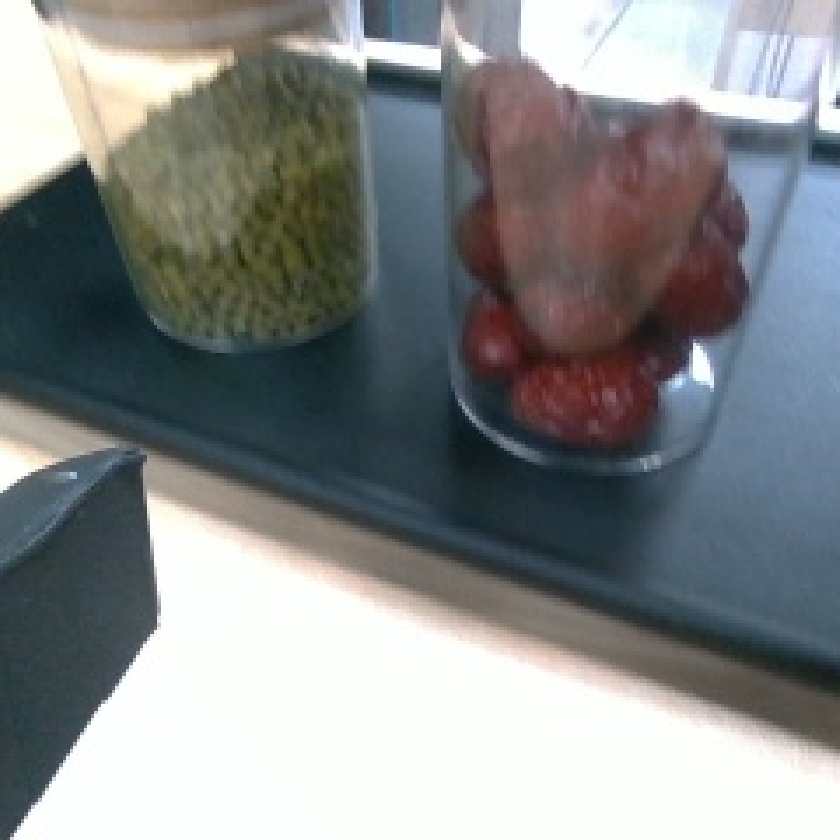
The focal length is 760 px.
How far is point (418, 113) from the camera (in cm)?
27.5
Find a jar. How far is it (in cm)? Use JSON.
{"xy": [631, 110], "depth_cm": 10.9}
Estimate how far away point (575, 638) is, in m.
0.141
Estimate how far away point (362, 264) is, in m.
0.193
